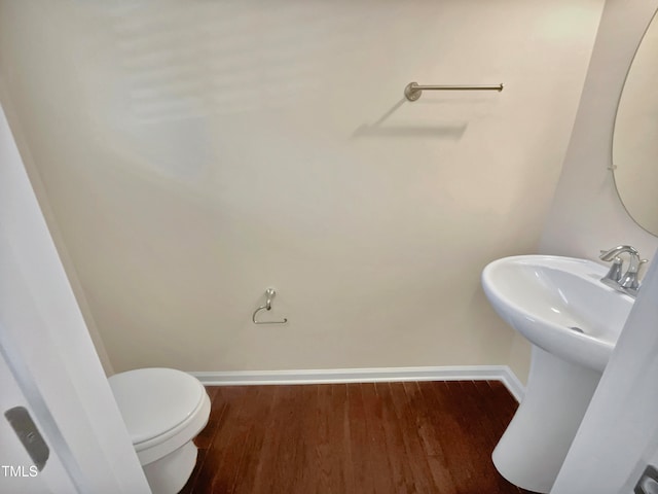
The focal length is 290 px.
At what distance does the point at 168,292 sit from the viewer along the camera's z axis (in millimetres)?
1485

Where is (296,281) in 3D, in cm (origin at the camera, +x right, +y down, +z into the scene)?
(-17, 18, 148)

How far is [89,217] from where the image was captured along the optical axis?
1340 millimetres

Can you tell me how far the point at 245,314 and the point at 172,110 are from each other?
1.00m

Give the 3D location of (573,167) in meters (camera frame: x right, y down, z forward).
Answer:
(1.04, -0.34, 1.23)

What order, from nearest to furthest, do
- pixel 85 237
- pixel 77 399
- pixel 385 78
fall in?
1. pixel 77 399
2. pixel 385 78
3. pixel 85 237

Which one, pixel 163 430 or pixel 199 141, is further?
pixel 199 141

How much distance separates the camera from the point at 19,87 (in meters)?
1.15

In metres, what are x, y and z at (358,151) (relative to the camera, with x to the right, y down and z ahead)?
(0.13, -0.41, 1.26)

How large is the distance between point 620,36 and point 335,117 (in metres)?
1.04

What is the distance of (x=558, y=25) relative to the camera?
110 cm

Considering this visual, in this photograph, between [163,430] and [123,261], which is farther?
[123,261]

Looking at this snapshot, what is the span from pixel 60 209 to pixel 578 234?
7.46 ft

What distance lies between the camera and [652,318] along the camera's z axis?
37cm

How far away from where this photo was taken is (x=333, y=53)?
1.13 m

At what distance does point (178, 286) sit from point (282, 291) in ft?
1.72

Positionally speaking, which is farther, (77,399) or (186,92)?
(186,92)

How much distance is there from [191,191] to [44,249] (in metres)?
0.97

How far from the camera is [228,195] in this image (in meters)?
1.31

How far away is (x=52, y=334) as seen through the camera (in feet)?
1.31

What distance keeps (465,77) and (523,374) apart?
4.86ft

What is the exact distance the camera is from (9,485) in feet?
1.16

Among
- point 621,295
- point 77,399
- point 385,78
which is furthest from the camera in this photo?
point 385,78
